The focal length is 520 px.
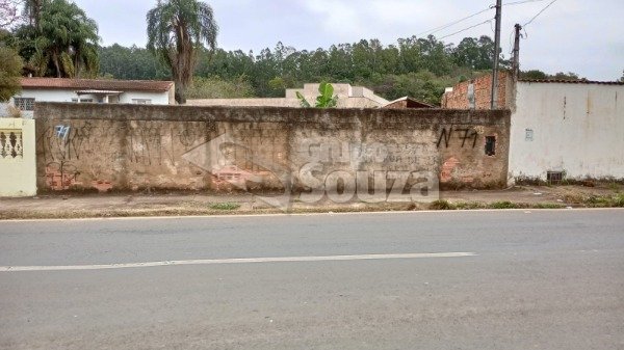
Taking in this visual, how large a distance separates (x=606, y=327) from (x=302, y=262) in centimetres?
341

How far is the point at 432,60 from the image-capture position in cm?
6625

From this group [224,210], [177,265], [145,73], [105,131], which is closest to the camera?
[177,265]

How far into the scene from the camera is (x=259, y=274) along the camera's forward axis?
237 inches

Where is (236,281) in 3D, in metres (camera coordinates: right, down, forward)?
(-0.84, 1.19, 5.73)

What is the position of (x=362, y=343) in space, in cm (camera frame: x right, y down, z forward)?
(40, 135, 415)

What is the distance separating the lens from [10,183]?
12.8 meters

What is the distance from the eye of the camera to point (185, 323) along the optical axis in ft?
14.8

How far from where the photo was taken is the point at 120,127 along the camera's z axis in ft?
43.4

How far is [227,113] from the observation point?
533 inches

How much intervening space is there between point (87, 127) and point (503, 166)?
11342 mm

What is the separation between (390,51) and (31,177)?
2490 inches

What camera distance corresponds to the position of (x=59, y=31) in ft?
134

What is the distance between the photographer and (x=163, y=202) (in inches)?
481

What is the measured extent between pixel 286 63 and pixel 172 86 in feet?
142

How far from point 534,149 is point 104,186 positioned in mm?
12081

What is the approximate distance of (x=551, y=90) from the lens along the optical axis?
15320mm

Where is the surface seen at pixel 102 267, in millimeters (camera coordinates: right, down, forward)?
(-2587, 1143, 6387)

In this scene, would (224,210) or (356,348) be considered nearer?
(356,348)

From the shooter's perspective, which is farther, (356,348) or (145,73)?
(145,73)

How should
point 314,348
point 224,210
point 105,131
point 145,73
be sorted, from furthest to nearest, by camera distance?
point 145,73, point 105,131, point 224,210, point 314,348

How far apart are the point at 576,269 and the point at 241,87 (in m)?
51.8

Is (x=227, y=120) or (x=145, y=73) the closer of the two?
(x=227, y=120)
